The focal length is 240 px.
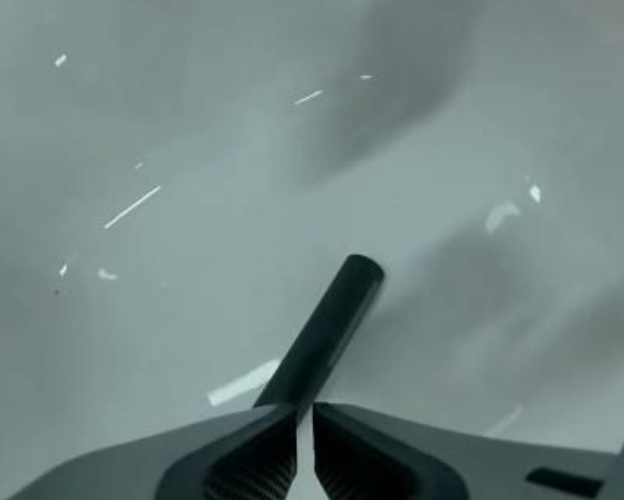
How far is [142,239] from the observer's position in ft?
0.60

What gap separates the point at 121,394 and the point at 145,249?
0.425ft

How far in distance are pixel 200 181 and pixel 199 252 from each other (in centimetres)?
6.1

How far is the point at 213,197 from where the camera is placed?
0.614ft

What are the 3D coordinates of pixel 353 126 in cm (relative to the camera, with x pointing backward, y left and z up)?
(-18.5, -3.3, 9.7)

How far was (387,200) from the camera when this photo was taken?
0.559 ft

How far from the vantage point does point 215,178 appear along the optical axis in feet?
0.63

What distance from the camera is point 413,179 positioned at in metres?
0.17

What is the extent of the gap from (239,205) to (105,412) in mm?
219

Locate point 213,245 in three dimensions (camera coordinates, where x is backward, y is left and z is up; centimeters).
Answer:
(-17.7, 7.4, 0.4)

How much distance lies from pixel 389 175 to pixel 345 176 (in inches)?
1.24

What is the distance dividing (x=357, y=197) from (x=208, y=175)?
12.1cm

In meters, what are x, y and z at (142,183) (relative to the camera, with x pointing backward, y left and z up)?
(-0.195, 0.151, 0.066)

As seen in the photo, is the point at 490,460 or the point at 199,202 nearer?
the point at 490,460

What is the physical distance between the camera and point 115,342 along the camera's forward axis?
0.536 feet

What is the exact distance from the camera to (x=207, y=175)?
0.19 metres

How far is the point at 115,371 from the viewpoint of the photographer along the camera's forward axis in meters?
0.16

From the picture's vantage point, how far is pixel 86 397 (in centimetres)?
14.3

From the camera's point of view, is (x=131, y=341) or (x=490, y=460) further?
(x=131, y=341)

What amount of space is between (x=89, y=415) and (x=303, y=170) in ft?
0.94
